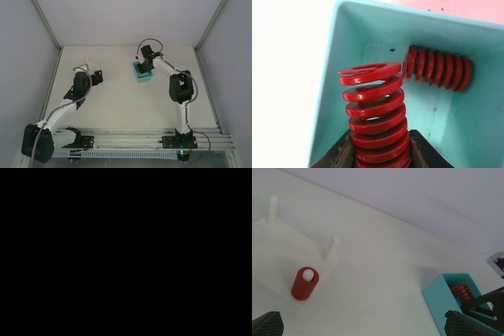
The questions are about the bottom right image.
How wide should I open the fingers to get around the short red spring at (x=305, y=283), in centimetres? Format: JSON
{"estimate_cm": 2.7}

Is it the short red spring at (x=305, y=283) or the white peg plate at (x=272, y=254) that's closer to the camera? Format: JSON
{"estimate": "short red spring"}

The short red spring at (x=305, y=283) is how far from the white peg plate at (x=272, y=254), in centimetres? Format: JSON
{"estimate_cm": 10.3}

